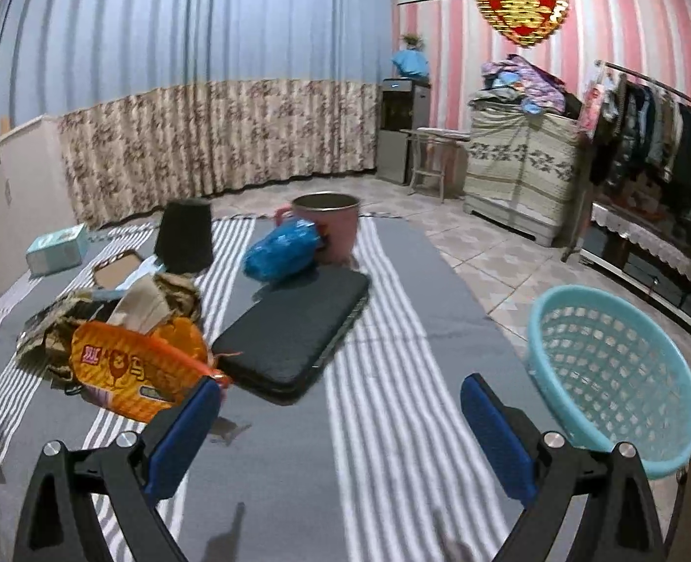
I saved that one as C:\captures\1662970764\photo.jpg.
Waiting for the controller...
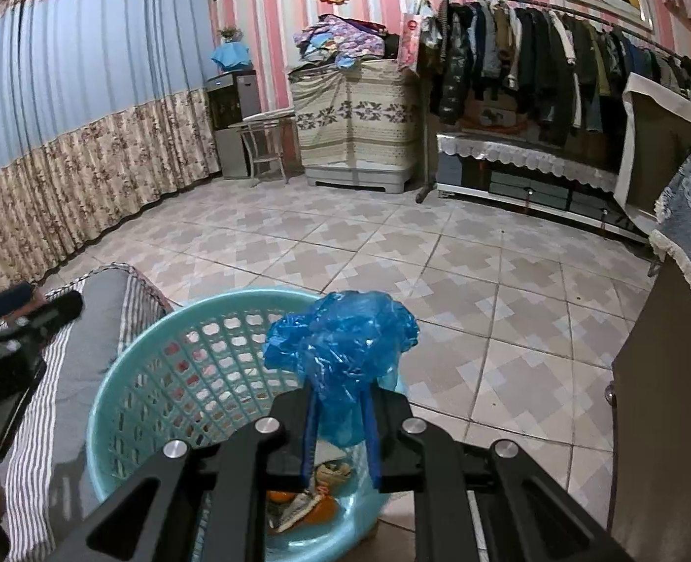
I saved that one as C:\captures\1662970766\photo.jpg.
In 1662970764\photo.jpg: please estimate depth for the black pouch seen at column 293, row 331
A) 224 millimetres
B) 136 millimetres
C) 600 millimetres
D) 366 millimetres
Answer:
A
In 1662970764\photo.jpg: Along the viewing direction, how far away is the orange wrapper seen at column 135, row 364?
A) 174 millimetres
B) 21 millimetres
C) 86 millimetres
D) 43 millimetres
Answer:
A
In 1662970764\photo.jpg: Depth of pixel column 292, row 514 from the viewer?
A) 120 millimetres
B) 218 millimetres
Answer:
A
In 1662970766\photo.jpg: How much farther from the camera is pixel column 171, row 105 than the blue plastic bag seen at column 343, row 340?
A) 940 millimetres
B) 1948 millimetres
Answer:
B
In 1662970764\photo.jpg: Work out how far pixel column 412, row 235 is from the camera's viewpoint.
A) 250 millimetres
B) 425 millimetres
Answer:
B
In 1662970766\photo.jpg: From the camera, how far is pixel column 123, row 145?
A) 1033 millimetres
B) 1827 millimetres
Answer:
B
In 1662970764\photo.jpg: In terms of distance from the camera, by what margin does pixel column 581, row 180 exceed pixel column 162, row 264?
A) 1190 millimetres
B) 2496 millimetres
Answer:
A
